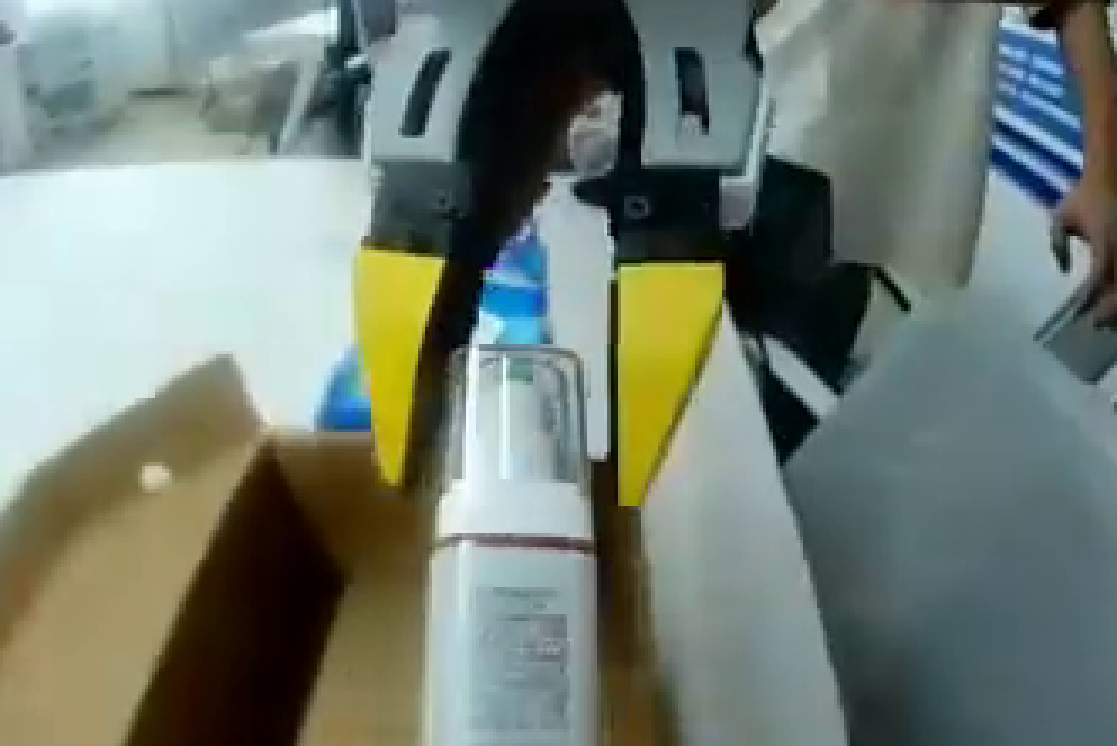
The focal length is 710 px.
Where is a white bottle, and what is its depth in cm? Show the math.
Location: (507, 724)
Opposite edges: (424, 690), (599, 692)
Apparent size = √((599 − 424)² + (692 − 690)²) = 175 px
Real size ≈ 2.7 cm
Distance = focal length × real size / apparent size = 710 × 2.7 / 175 = 11.0 cm
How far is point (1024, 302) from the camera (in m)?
1.61
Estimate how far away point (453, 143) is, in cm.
14.3
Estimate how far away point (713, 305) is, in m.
0.12
